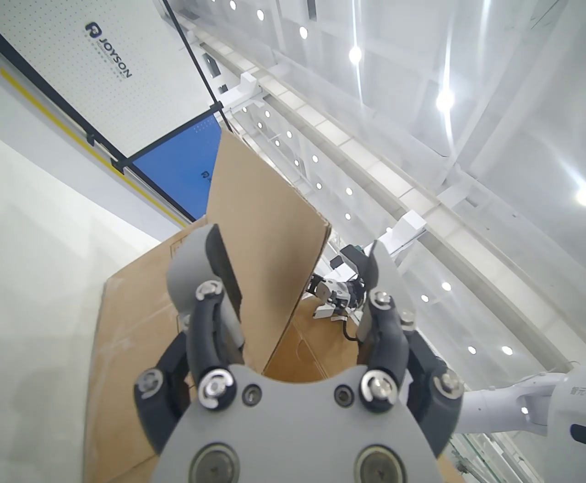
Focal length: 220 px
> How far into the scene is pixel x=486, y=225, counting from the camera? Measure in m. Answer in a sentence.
Pixel x=486, y=225 appears at a camera distance of 6.18 metres.
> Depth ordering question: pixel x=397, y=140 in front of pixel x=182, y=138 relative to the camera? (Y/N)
N
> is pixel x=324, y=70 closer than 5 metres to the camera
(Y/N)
N
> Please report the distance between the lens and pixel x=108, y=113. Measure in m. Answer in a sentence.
From the viewpoint of this photo, pixel x=108, y=113 is 1.70 metres away.
